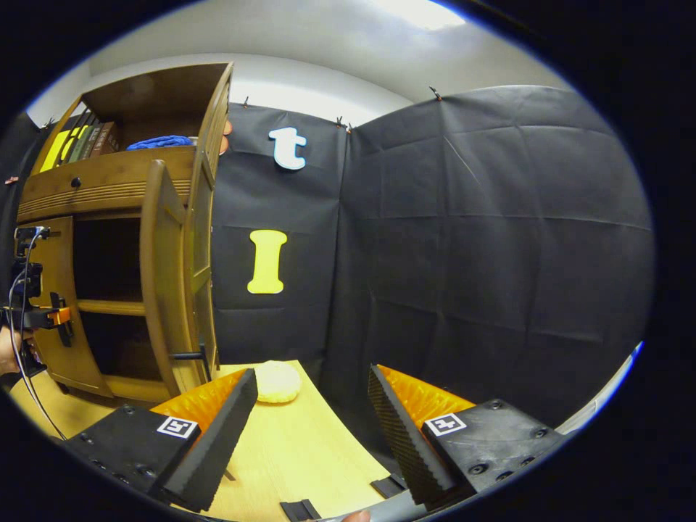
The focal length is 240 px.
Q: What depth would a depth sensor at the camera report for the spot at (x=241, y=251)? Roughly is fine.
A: The camera is 931 millimeters from the spot at (x=241, y=251).
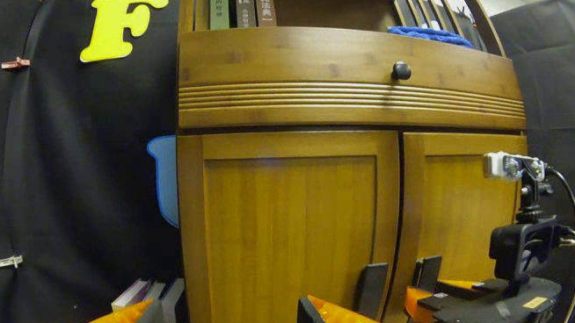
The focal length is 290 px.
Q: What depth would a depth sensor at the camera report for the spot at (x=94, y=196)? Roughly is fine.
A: The camera is 685 millimeters from the spot at (x=94, y=196).
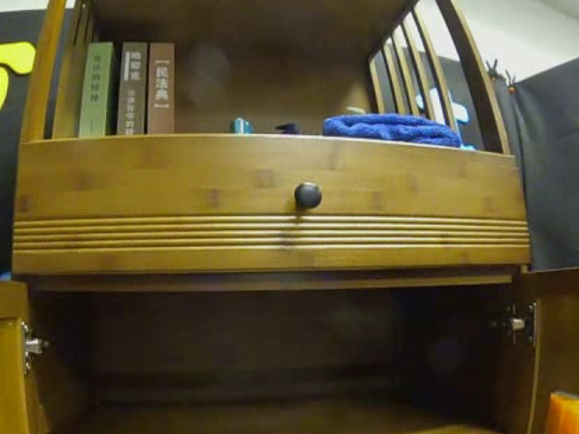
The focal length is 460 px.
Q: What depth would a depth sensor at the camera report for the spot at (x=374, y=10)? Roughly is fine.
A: The camera is 804 millimeters from the spot at (x=374, y=10).
